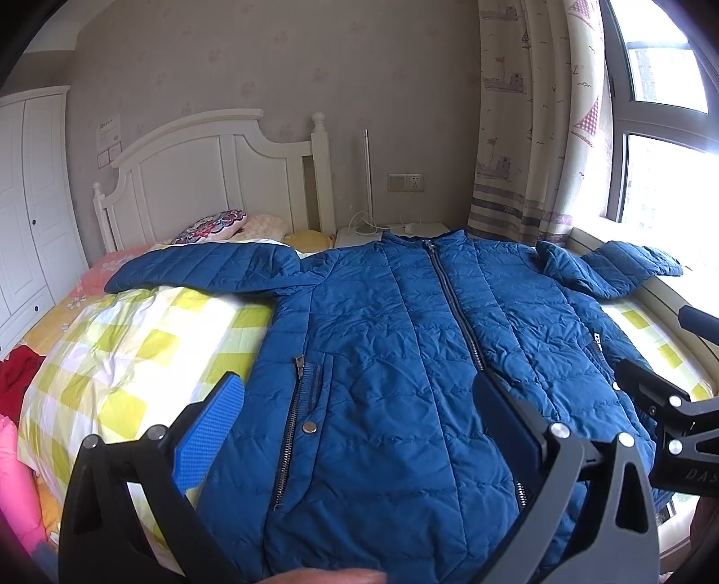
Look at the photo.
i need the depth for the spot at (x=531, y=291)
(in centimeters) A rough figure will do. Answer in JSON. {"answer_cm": 40}
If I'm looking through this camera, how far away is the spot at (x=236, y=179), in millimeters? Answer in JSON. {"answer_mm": 1174}
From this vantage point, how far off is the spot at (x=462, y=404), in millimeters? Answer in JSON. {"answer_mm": 235}
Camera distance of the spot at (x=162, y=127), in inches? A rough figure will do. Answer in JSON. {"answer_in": 38}
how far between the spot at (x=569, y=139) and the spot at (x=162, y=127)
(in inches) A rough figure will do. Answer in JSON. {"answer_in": 67}
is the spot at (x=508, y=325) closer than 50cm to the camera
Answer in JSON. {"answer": true}
